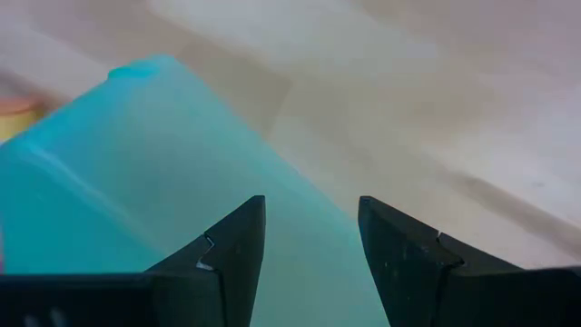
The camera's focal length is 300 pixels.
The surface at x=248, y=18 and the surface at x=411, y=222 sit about 129 mm from each other.
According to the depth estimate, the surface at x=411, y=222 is 86 mm from the camera.
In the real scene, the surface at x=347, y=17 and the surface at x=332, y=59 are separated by 20 mm, point to point.
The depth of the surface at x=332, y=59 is 150 mm.
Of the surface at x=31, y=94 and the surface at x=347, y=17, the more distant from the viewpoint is the surface at x=31, y=94.
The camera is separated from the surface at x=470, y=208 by 161 mm.
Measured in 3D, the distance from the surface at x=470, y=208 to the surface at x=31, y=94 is 320 mm.
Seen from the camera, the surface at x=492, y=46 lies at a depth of 127 mm.
